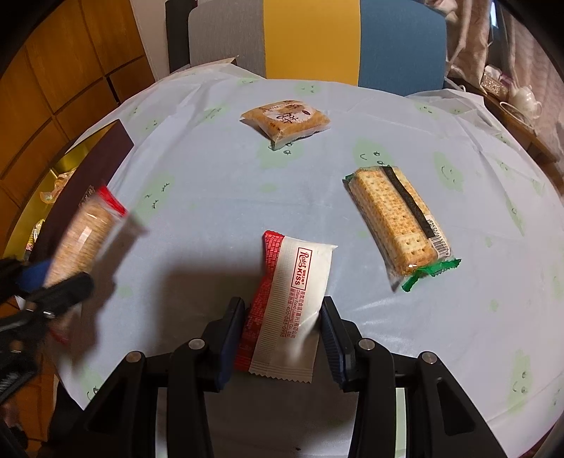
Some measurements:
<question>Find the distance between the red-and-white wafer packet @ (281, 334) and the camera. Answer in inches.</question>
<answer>4.1 in</answer>
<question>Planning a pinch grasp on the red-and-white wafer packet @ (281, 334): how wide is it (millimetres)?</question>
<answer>35 mm</answer>
